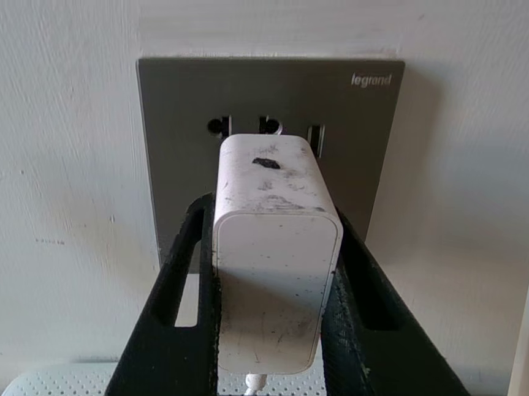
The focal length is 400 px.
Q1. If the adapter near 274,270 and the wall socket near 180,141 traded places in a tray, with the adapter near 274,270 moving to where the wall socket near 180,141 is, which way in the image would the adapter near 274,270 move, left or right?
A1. left

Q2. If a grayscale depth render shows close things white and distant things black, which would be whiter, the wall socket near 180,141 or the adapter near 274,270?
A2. the adapter

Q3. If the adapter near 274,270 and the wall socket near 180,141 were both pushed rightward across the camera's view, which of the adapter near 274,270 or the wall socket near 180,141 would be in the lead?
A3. the adapter

